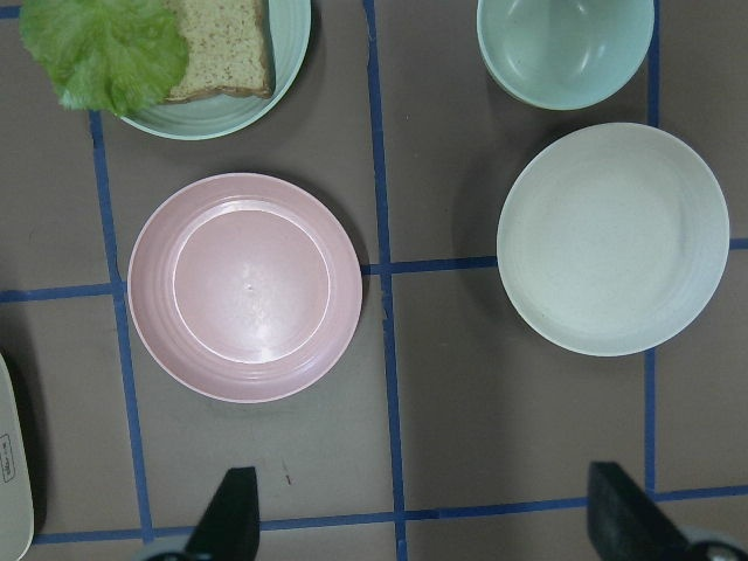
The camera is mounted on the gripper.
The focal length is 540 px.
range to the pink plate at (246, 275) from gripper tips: 36.3cm
